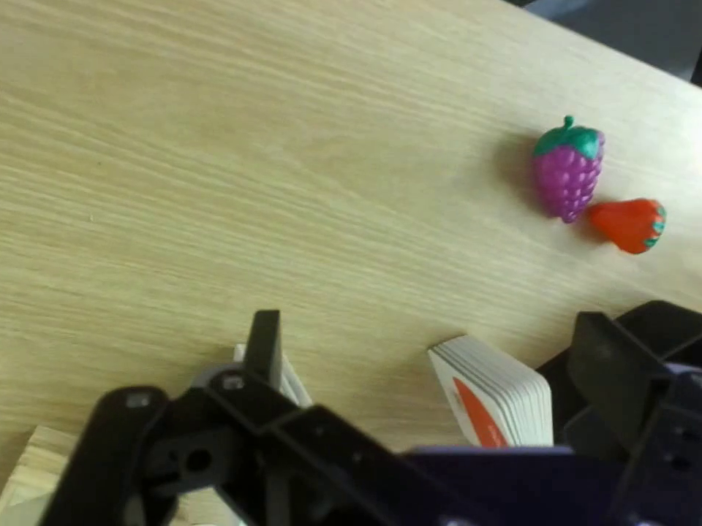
Estimate the camera's range to the surface at x=350, y=477. Answer in a sentence.
It's roughly 0.081 m from the lens.
Depth estimate for the surface at x=563, y=220, please. Tell me briefly.
Estimated at 0.432 m.
Compute the depth difference, the surface at x=66, y=321 minus the surface at x=547, y=494. Tell me briefly.
Roughly 0.256 m.
Tell me the distance from the viewpoint to the surface at x=610, y=96. Answer in a sentence.
I'd estimate 0.432 m.
Work out which of the surface at x=242, y=337 and the surface at x=513, y=321 is closer to the camera. Answer in a sentence.
The surface at x=242, y=337 is nearer.
How far do you reckon the surface at x=242, y=337 is from the surface at x=563, y=220? Tell me briefly.
Roughly 0.265 m.
What's the length of the vector from the surface at x=513, y=321 to the surface at x=547, y=494? Tell me briefly.
0.375 m
